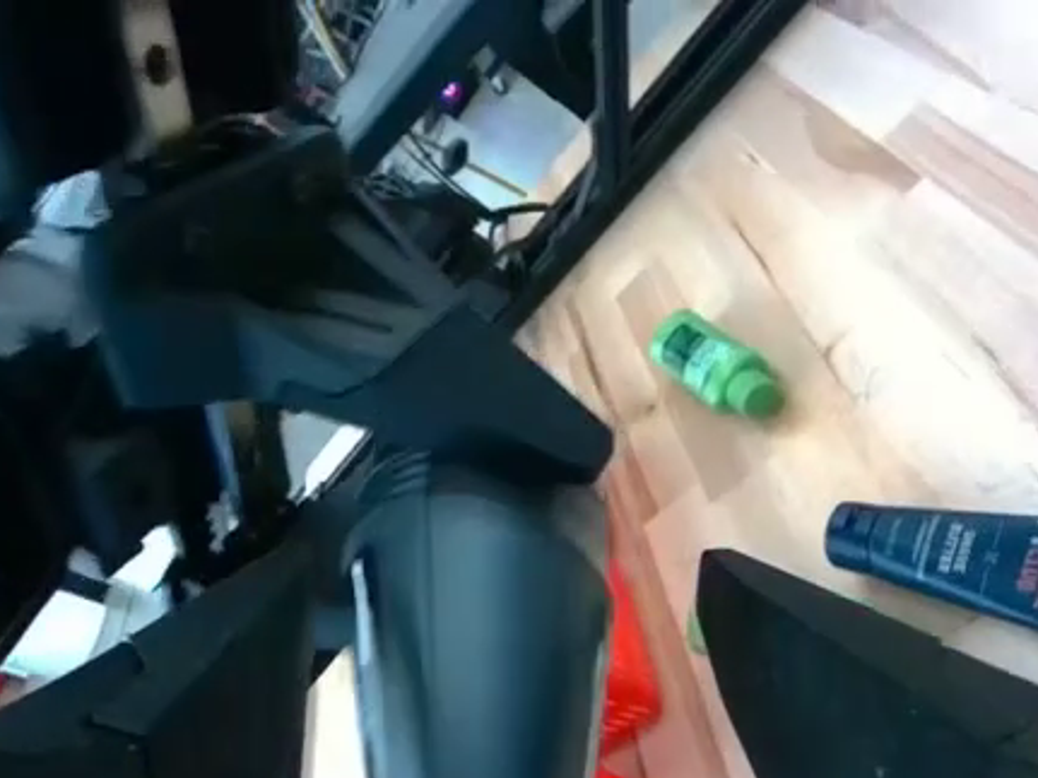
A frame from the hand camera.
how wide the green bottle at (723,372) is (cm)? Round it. 4 cm
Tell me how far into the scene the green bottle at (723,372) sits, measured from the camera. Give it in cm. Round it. 41 cm
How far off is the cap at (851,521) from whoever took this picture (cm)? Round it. 31 cm
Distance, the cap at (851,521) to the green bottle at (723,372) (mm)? 120 mm
